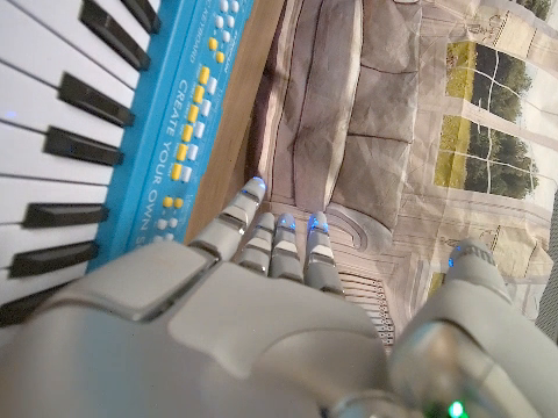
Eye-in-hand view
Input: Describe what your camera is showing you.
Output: My grey robotic hand with blue-lit fingertips is reaching over a crumpled printed sheet, next to a blue toy keyboard with black and white keys.
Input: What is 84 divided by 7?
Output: It's 12.
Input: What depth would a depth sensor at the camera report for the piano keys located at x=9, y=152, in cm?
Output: It's about 10.1cm away.
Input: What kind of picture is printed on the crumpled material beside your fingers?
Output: It has a drawing of what looks like furniture and a window with greenery outside.
